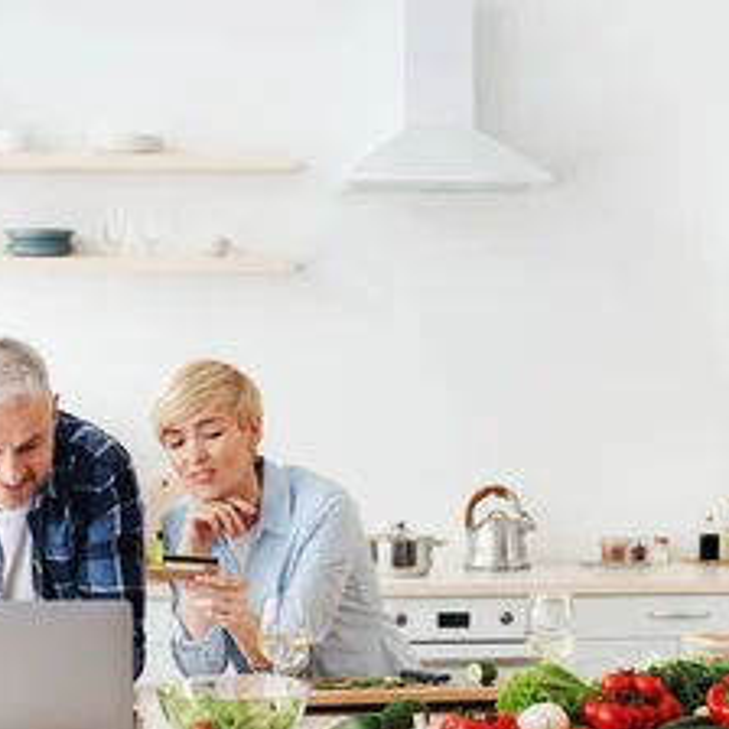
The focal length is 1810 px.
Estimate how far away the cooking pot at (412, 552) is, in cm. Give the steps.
Edges: (370, 544), (446, 544)
True size ≈ 22.5 cm
Size in the image = 446 − 370 = 76 px
Depth = focal length × true size ÷ size in the image = 1810 × 22.5 ÷ 76 = 535.9 cm
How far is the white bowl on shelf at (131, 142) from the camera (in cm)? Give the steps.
Edges: (95, 142), (166, 142)
True size ≈ 21.5 cm
Size in the image = 166 − 95 = 71 px
Depth = focal length × true size ÷ size in the image = 1810 × 21.5 ÷ 71 = 548.1 cm
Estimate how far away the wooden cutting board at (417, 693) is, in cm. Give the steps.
Edges: (308, 697), (498, 695)
True size ≈ 32.6 cm
Size in the image = √((498 − 308)² + (697 − 695)²) = 190 px
Depth = focal length × true size ÷ size in the image = 1810 × 32.6 ÷ 190 = 310.6 cm
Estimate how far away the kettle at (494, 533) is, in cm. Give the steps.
Edges: (499, 483), (499, 572)
True size ≈ 27.0 cm
Size in the image = 572 − 483 = 89 px
Depth = focal length × true size ÷ size in the image = 1810 × 27.0 ÷ 89 = 549.1 cm
